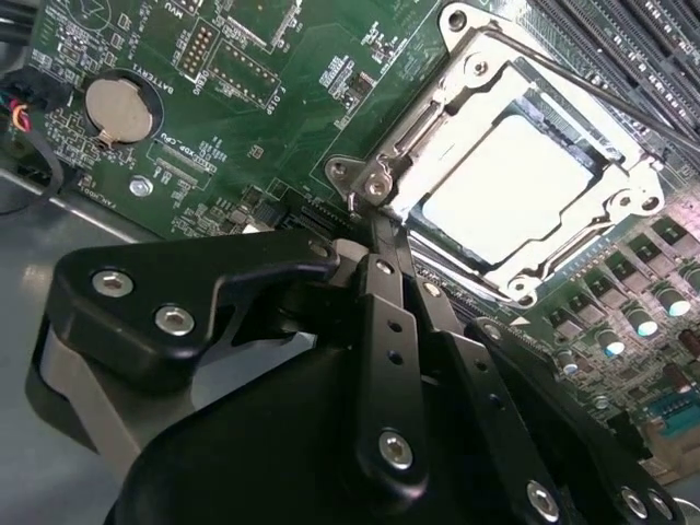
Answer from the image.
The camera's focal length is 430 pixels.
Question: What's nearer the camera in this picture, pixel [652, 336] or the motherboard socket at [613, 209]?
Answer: The motherboard socket at [613, 209], by the look of it.

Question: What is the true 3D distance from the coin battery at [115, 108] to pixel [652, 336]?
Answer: approx 230 mm

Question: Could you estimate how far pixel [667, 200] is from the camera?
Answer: 153 mm from the camera.

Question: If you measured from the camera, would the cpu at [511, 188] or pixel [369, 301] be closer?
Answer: I'd say pixel [369, 301].

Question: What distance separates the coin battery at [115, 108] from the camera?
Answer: It's roughly 132 mm from the lens.

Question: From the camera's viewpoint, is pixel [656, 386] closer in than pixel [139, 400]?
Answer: no

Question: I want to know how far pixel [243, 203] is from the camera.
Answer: Depth: 157 mm.

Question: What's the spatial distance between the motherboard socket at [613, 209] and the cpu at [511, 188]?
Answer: That's roughly 39 mm.

